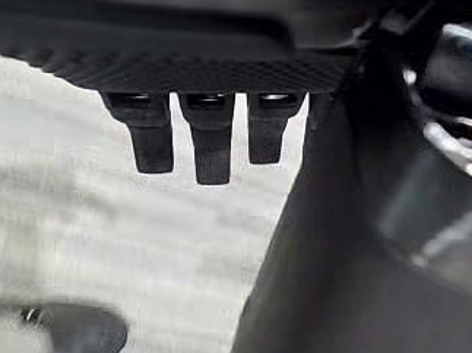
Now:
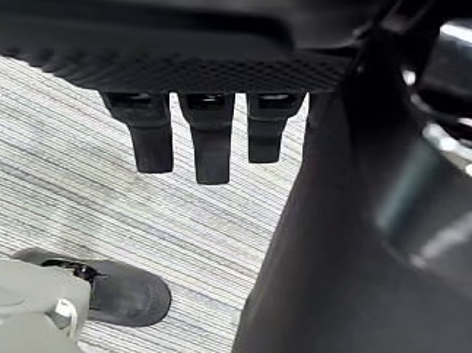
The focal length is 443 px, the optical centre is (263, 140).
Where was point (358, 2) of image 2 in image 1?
on the gripper
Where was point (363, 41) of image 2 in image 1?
on the gripper
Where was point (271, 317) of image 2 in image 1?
on the gripper
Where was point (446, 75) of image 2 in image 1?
on the gripper
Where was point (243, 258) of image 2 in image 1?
hidden
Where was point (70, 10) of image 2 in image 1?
on the gripper
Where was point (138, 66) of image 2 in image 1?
on the gripper
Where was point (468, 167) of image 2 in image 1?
on the gripper
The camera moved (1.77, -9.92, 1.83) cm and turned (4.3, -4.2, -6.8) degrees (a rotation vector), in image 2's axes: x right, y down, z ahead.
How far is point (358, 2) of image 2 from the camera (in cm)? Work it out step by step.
Match in image 1: it moves with the camera, so can't triangulate
Depth by eye ≈ 6.1 cm
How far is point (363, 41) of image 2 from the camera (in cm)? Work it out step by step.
Match in image 1: it moves with the camera, so can't triangulate
Depth by eye ≈ 7.2 cm
